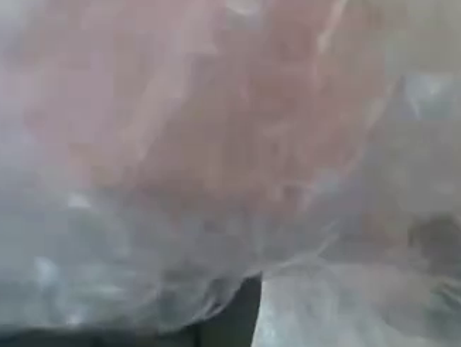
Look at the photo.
Question: Alignment to the wrap located at (x=352, y=305), two components please: lateral and vertical. No need to be exact. Tell me briefly.
Answer: Approximately 8 millimetres right and 40 millimetres down.

Question: Would the hand remain short of the wrap located at (x=352, y=305) following a 40 millimetres forward move along its axis?
Answer: No

Question: If I wanted my jaws lined up with the wrapped mug located at (x=195, y=78), how far would I slide sideways? No need to be exact. Tell me briefly.
Answer: From here, 46 millimetres left.

